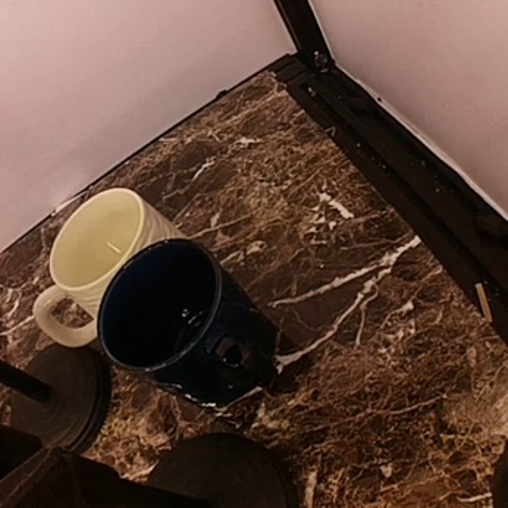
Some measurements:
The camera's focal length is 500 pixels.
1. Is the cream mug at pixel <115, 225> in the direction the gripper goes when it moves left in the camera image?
yes
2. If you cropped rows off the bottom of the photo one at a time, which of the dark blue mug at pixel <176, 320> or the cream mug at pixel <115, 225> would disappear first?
the dark blue mug
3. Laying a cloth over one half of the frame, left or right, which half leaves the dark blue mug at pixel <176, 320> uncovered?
right
